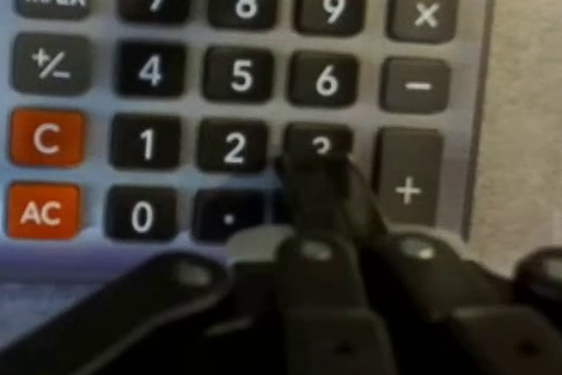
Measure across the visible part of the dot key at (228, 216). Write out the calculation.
True size ~ 1.4 cm
Opposite edges: (194, 216), (264, 216)
Size in pixels = 264 - 194 = 70 px
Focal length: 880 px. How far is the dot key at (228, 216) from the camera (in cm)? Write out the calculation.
Distance = focal length * true size / size in pixels = 880 * 1.4 / 70 = 17.6 cm
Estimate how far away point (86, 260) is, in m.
0.173
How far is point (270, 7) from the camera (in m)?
0.169
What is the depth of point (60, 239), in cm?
17.2
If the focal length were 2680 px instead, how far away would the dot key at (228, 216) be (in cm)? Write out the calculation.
Distance = focal length * true size / size in pixels = 2680 * 1.4 / 70 = 53.6 cm
